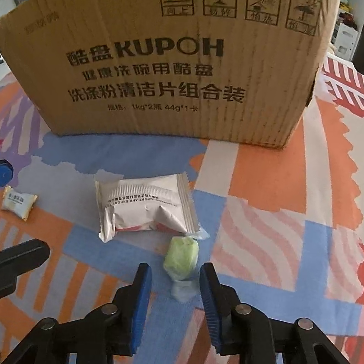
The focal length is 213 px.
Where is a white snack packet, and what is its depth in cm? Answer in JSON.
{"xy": [147, 206], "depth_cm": 12.3}
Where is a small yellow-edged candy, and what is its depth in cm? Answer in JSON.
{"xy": [18, 202], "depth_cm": 15.6}
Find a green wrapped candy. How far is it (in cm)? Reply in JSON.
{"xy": [181, 256], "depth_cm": 12.2}
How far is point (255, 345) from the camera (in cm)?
5.6
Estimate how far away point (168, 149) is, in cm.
17.1
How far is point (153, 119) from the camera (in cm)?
15.8
